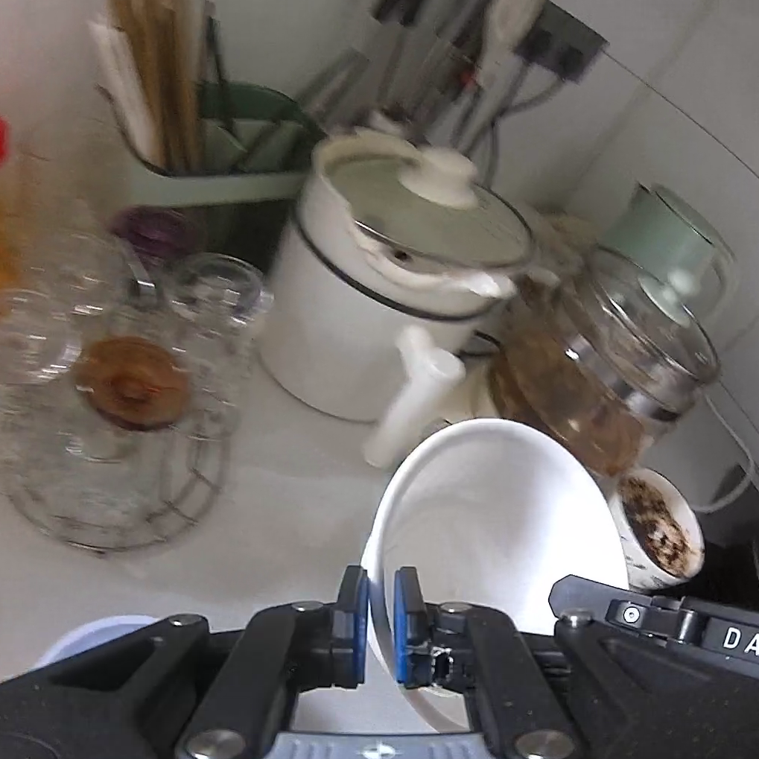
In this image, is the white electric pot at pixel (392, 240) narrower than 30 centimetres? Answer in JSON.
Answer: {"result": true}
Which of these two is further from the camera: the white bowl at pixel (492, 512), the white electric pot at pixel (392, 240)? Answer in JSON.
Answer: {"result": "white electric pot"}
